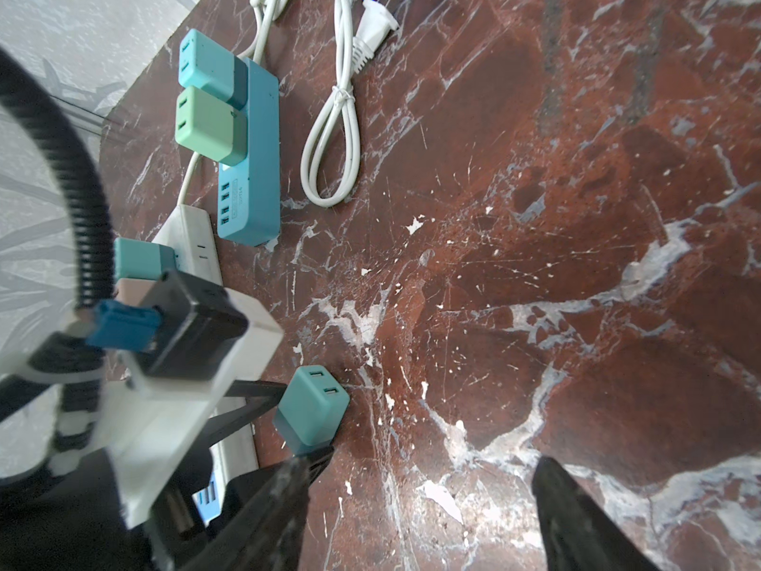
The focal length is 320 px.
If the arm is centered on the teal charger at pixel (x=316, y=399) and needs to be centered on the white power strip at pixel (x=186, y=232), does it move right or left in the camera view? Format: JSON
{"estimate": "left"}
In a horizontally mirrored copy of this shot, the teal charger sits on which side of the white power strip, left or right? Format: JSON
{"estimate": "left"}
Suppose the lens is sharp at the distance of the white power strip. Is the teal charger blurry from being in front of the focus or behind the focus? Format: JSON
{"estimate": "in front of the focus"}
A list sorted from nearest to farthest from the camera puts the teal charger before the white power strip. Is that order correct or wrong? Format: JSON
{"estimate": "correct"}
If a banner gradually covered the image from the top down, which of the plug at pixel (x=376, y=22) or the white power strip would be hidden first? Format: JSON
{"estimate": "the plug"}
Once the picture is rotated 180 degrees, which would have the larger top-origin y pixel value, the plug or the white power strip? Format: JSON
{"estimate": "the plug"}
